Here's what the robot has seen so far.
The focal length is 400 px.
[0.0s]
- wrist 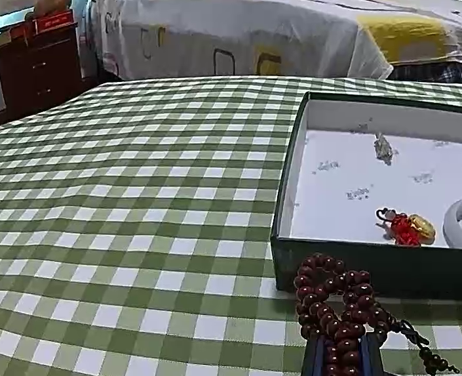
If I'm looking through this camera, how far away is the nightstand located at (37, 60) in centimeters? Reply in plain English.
Seen from the camera, the nightstand located at (37, 60) lies at a depth of 184.2 cm.
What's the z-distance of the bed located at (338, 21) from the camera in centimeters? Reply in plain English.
The camera is separated from the bed located at (338, 21) by 60.7 cm.
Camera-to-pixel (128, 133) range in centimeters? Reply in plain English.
The photo places pixel (128, 133) at a depth of 39.7 cm.
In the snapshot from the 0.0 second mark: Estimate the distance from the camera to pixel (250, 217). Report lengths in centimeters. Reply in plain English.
Seen from the camera, pixel (250, 217) lies at a depth of 25.7 cm.
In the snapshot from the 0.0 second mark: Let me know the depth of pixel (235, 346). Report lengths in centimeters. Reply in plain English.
The depth of pixel (235, 346) is 17.4 cm.
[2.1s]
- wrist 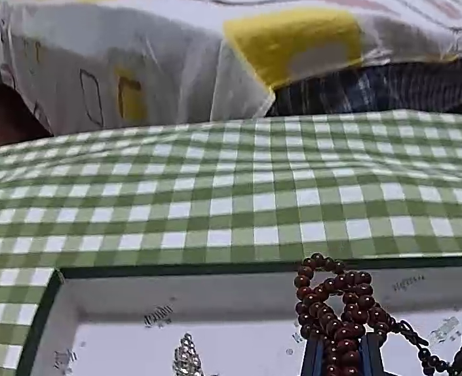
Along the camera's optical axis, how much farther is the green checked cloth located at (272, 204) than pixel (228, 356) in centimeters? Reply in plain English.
Compared with pixel (228, 356), the green checked cloth located at (272, 204) is farther from the lens by 8.6 cm.
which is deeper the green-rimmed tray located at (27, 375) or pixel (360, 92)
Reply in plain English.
Of the pair the green-rimmed tray located at (27, 375) and pixel (360, 92), the one farther out is pixel (360, 92).
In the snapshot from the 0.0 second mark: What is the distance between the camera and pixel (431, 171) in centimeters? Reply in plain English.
The estimated depth of pixel (431, 171) from the camera is 28.7 cm.
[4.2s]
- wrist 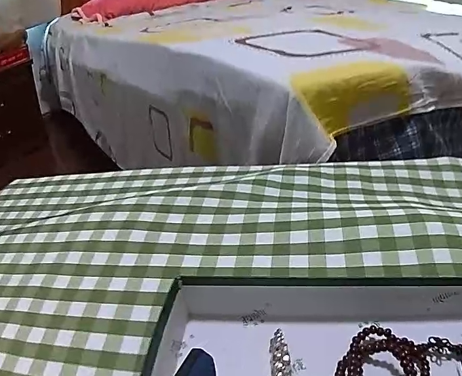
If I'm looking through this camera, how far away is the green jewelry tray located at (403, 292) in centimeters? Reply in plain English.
Seen from the camera, the green jewelry tray located at (403, 292) lies at a depth of 23.1 cm.
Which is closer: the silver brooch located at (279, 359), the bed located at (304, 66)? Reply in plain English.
Measured from the camera, the closer of the silver brooch located at (279, 359) and the bed located at (304, 66) is the silver brooch.
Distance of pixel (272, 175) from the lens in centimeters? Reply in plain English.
The distance between the lens and pixel (272, 175) is 43.9 cm.
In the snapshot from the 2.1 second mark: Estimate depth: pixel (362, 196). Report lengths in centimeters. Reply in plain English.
Looking through the camera, pixel (362, 196) is about 25.6 cm away.
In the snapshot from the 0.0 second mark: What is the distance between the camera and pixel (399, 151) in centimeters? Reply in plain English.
Pixel (399, 151) has a depth from the camera of 31.8 cm.
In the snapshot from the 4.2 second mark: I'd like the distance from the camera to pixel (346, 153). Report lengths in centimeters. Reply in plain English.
The depth at pixel (346, 153) is 54.4 cm.
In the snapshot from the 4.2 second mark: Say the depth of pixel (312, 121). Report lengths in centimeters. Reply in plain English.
The range from the camera to pixel (312, 121) is 48.5 cm.
